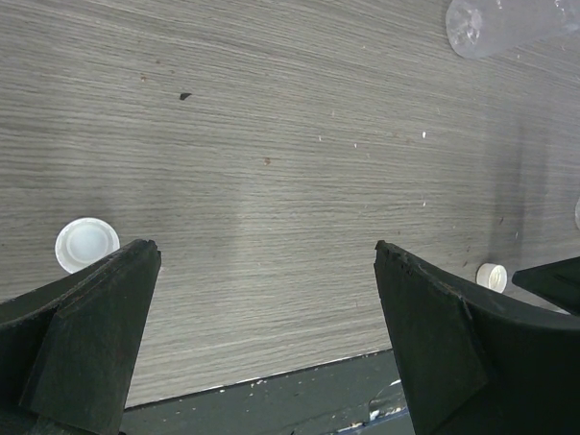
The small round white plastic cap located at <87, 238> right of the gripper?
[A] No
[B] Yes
[A]
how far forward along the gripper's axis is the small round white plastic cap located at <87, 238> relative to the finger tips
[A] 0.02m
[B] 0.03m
[B]
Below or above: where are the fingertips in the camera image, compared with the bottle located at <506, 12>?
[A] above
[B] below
[B]
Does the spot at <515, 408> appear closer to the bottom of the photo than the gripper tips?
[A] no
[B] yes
[B]
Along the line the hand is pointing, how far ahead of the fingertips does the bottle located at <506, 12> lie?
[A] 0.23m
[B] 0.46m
[A]
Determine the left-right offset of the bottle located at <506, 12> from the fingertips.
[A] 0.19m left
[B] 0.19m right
[B]
